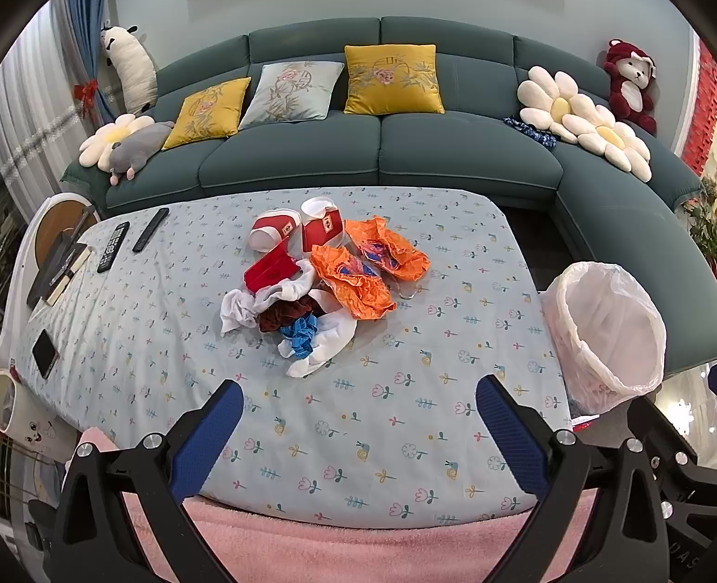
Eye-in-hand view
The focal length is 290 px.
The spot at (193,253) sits 19 inches from the camera.
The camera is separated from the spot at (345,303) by 13 inches.
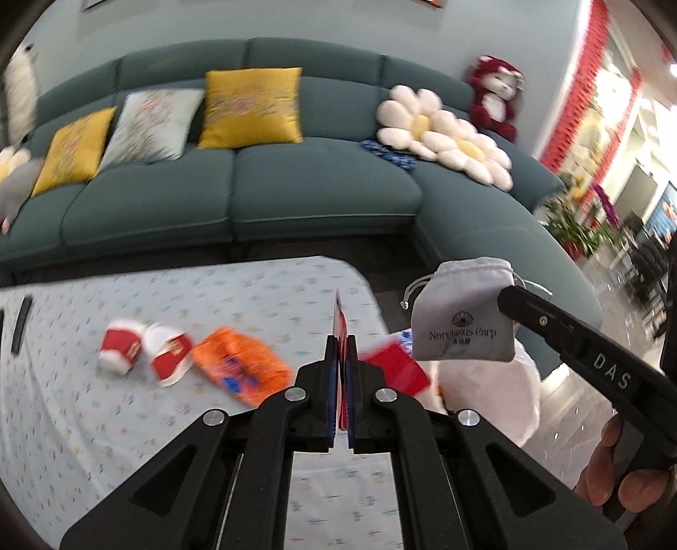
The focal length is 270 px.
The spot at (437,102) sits 47 inches from the camera.
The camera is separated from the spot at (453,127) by 47 inches.
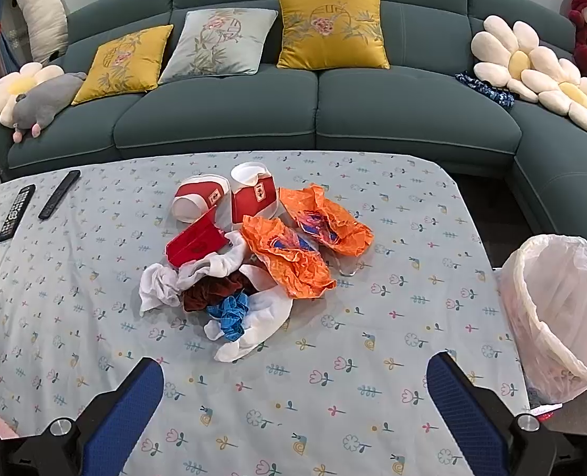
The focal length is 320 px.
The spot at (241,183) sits 16 inches from the camera.
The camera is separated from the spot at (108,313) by 14 inches.
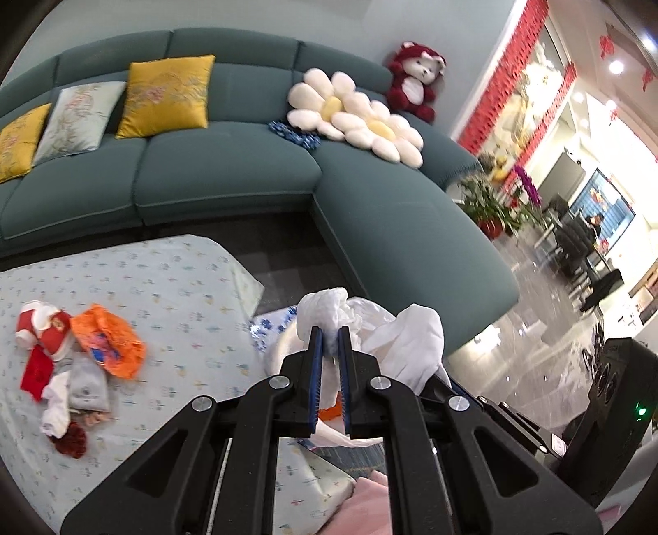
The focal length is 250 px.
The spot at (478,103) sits 49 inches from the camera.
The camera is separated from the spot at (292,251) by 45 inches.
